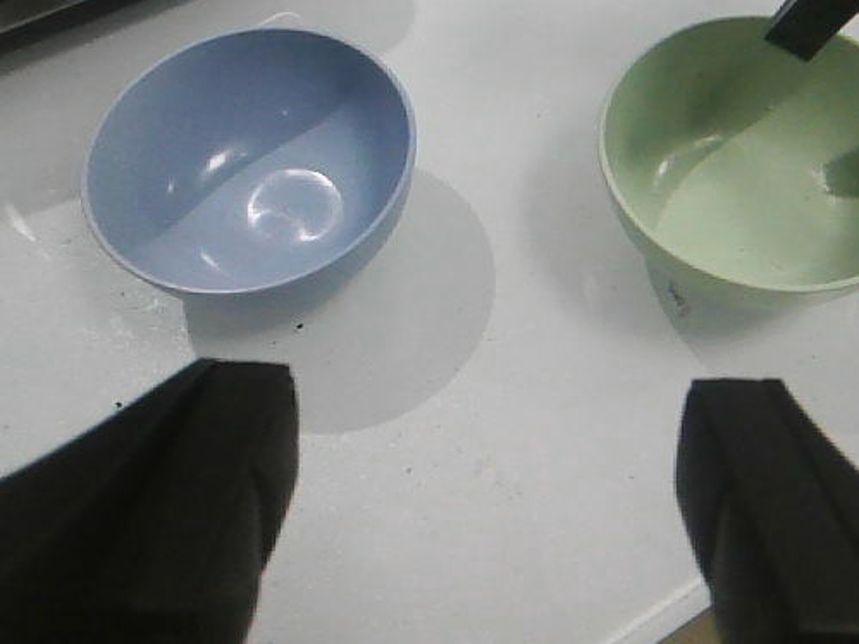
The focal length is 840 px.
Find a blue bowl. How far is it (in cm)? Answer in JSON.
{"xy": [248, 164], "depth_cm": 40.5}
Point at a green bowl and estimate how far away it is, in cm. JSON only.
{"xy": [777, 178], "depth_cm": 39.1}
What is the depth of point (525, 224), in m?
0.388
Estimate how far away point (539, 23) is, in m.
0.456
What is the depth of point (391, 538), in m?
0.319
